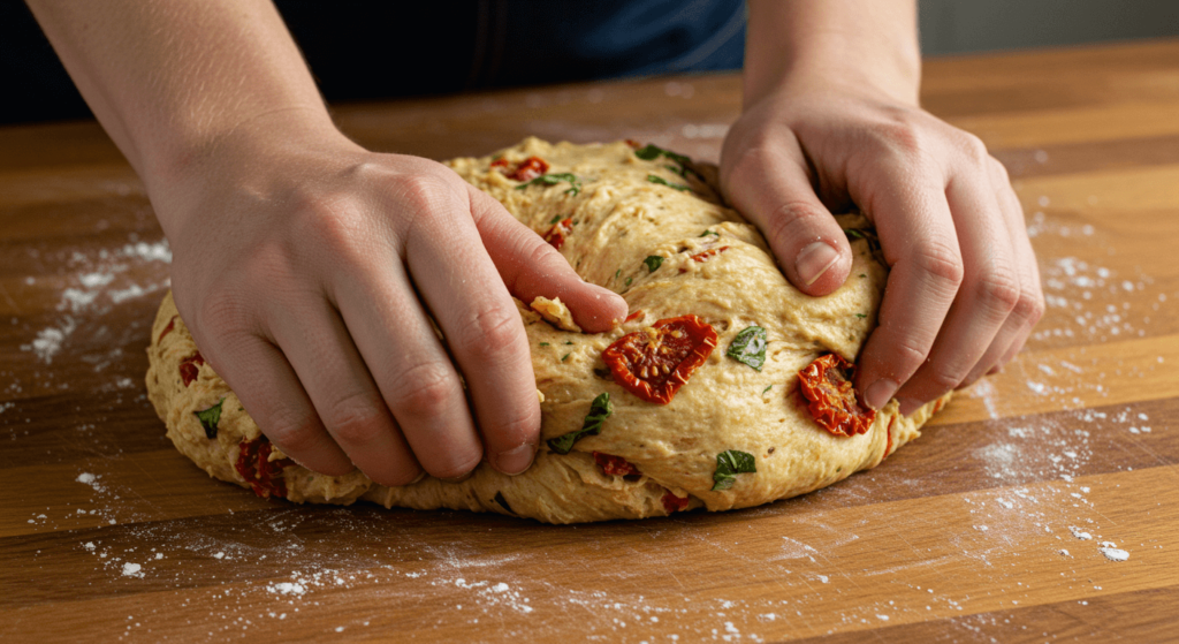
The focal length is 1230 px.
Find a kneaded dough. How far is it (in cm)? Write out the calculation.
Pixel: (578, 362)
Edges: (159, 415), (873, 320)
Size in pixels = √((873 − 159)² + (415 − 320)²) = 720 px
Actual size ≈ 25.2 cm
Depth = focal length × actual size / size in pixels = 1230 × 25.2 / 720 = 43.0 cm
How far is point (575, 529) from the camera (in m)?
0.423
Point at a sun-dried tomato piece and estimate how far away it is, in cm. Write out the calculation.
Pixel: (660, 356)
Edges: (615, 379), (715, 331)
Size in pixels = √((715 − 615)² + (379 − 331)²) = 111 px
Actual size ≈ 3.8 cm
Depth = focal length × actual size / size in pixels = 1230 × 3.8 / 111 = 42.1 cm
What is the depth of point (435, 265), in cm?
37.2
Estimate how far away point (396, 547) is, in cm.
41.4
